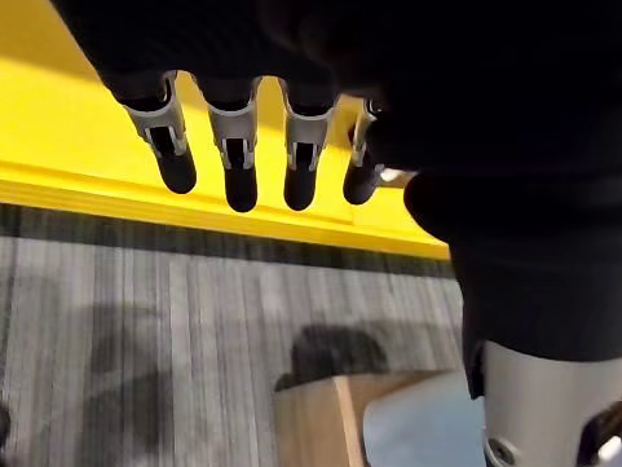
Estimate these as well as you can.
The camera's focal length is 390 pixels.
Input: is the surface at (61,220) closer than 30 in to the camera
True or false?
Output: true
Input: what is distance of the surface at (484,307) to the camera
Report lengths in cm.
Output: roughly 6.4 cm
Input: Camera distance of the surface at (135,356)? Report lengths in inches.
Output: roughly 20.5 in
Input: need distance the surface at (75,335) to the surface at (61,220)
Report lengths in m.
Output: roughly 0.163 m
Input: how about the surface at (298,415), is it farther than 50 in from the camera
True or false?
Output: false
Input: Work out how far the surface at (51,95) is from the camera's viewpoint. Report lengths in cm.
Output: roughly 39.9 cm
